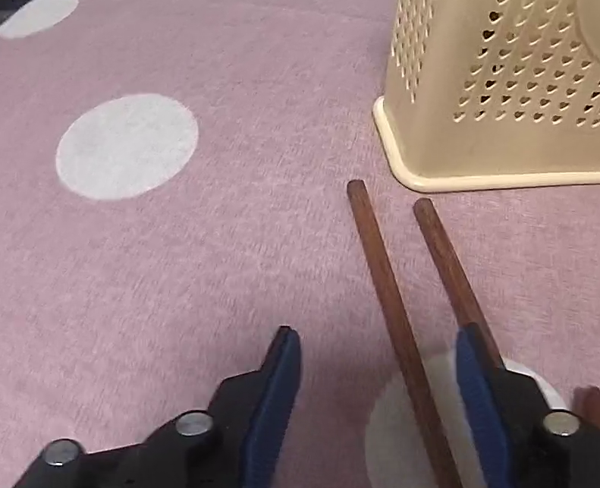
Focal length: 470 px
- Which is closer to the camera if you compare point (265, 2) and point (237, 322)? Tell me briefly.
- The closer one is point (237, 322).
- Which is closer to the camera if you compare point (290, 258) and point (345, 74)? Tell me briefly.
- The closer one is point (290, 258).
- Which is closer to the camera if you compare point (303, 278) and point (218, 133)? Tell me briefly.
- The closer one is point (303, 278).
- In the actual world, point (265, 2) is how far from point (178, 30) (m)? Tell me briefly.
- Looks like 0.064 m.
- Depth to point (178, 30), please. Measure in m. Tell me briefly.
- 0.259 m, roughly.
